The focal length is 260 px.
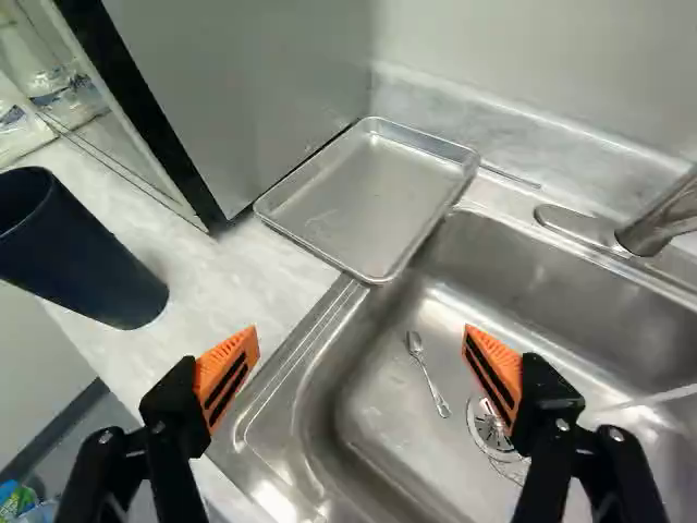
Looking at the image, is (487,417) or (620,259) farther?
(487,417)

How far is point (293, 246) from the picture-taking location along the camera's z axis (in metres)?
0.368

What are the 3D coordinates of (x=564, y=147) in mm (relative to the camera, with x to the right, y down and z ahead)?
(316, -192, 394)

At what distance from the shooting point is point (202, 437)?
11.9cm

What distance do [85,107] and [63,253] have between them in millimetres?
633

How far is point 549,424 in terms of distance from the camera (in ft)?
0.343

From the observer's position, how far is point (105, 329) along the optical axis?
0.992 feet

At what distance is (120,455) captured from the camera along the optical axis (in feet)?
0.322

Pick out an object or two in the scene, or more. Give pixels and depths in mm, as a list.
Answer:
- steel basin [376,409]: 447 mm
- small spoon [426,372]: 484 mm
- dark blue cup [81,262]: 214 mm
- drain [493,429]: 443 mm

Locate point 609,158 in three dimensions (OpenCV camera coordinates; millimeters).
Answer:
(367, -167, 372)

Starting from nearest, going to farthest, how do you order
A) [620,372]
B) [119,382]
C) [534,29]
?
[119,382] < [534,29] < [620,372]

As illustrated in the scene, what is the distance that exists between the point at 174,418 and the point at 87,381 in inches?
54.02

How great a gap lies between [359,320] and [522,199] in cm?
33.0

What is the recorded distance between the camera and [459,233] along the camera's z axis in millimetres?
442

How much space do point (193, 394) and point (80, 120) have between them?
777 millimetres

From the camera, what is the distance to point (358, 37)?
1.263 ft

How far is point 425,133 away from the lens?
0.473m

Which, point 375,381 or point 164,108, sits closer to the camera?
point 164,108
